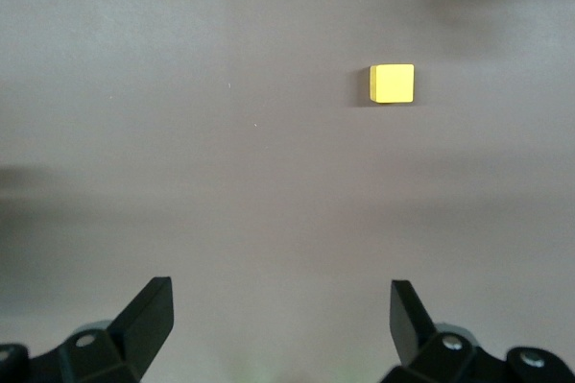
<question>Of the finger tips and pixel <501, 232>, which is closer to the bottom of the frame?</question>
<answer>the finger tips</answer>
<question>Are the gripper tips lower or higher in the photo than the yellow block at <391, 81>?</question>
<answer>lower</answer>
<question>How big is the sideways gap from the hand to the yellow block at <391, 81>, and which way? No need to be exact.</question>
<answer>12 cm right</answer>
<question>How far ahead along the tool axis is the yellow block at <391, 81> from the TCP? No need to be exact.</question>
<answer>34 cm</answer>
